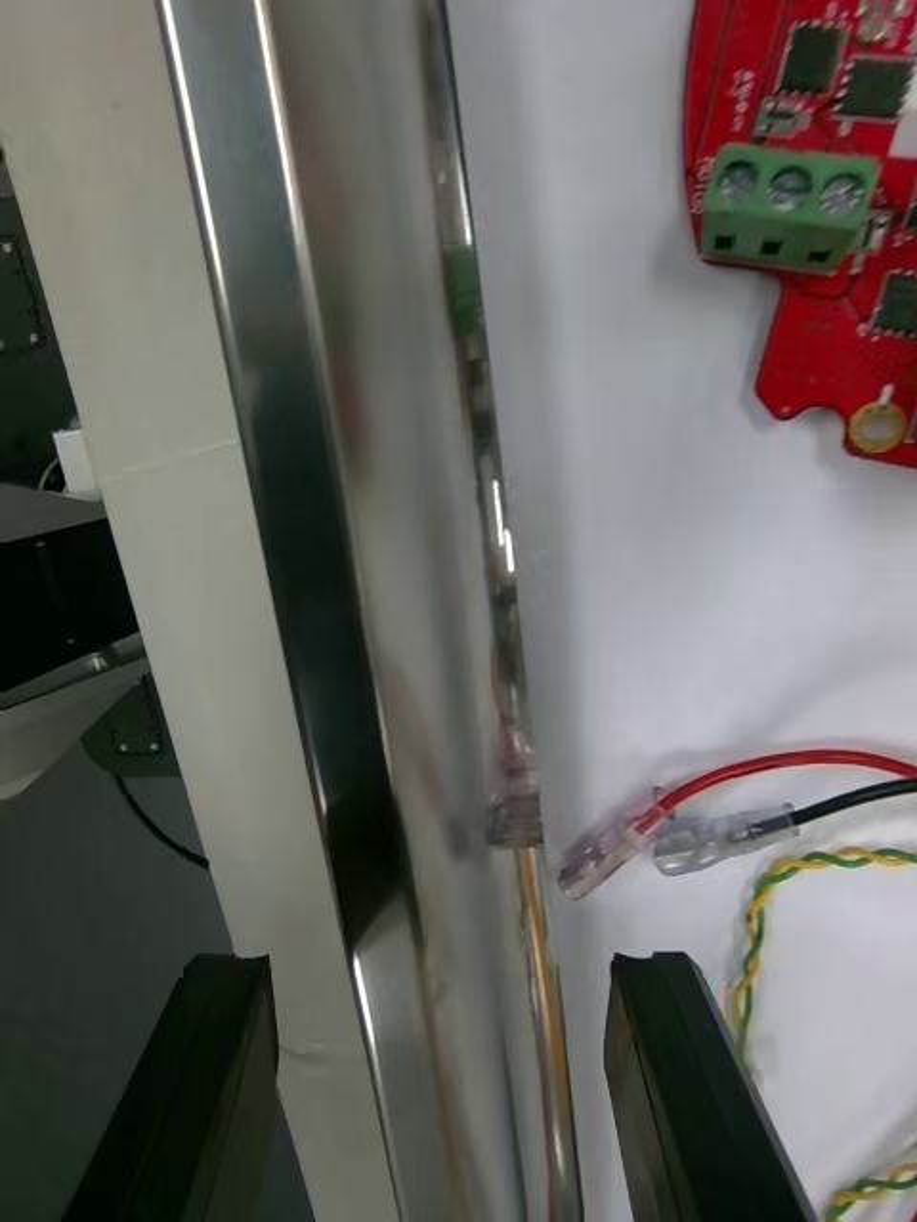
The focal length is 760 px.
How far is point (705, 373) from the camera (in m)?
0.099
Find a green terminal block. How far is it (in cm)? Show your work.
Location: (759, 205)
Opposite edges: (706, 198), (866, 218)
Size in the image = √((866 − 706)² + (218 − 198)²) = 161 px
Actual size ≈ 1.6 cm
Distance from the camera = focal length × actual size / size in the image = 760 × 1.6 / 161 = 7.6 cm
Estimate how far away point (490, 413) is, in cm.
10.6
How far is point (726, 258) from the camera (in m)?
0.090
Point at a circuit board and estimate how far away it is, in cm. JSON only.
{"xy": [845, 319], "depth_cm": 8.9}
